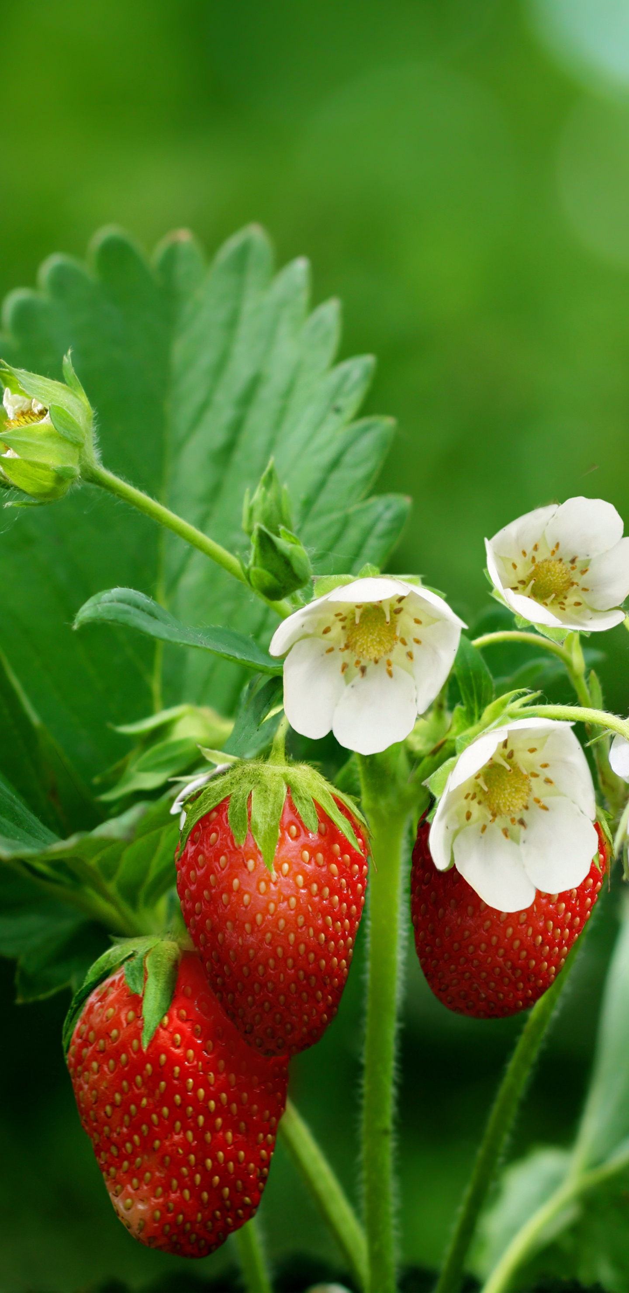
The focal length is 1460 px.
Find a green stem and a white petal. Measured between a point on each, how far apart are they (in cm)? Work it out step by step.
Green stem: at (175, 527), depth ≈ 20.4 cm
White petal: at (311, 687), depth ≈ 19.4 cm
Difference across the image ≈ 2.9 cm
Depth difference = 20.4 - 19.4 = 1.0 cm
Distance = √(difference across the image² + depth difference²) = √(2.9² + 1.0²) = 3.1 cm
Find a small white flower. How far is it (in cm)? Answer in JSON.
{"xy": [365, 661], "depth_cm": 20.2}
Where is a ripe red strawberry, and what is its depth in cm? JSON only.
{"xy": [176, 1111], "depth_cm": 20.2}
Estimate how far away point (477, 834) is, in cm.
19.8
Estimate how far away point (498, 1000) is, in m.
0.203
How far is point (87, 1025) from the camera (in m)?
0.205
